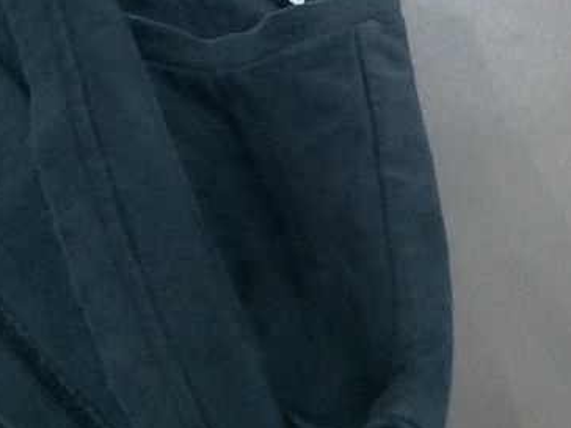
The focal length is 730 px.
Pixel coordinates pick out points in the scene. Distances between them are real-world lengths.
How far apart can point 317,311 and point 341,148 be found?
4.9 centimetres

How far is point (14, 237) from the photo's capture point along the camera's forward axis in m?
0.229

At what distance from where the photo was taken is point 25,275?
22.6 centimetres

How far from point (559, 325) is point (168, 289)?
111mm

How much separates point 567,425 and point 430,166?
0.082 m

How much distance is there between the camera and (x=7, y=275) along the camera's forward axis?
0.226 m

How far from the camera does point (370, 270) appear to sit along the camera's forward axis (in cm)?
21.2

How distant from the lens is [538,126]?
8.89 inches

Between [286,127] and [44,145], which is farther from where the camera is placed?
[286,127]

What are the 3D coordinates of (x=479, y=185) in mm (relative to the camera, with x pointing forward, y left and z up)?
(223, -61, 9)

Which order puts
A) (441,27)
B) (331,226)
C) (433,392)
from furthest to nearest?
(441,27), (331,226), (433,392)

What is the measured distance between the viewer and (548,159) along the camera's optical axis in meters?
0.222

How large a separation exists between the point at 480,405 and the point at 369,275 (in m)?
0.048

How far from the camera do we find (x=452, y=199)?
22.3 cm

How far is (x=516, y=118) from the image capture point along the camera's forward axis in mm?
228

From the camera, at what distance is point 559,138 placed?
0.224 metres

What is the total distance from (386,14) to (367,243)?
75 millimetres

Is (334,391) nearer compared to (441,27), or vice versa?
(334,391)

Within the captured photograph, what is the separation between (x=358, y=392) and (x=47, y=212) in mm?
109

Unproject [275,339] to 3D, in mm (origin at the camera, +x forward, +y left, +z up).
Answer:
(219, 3, -37)

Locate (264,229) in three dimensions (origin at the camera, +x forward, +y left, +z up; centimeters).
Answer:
(23.0, 0.7, -0.5)

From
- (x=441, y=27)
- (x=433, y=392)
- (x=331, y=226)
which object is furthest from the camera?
(x=441, y=27)

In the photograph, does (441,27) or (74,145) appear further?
(441,27)
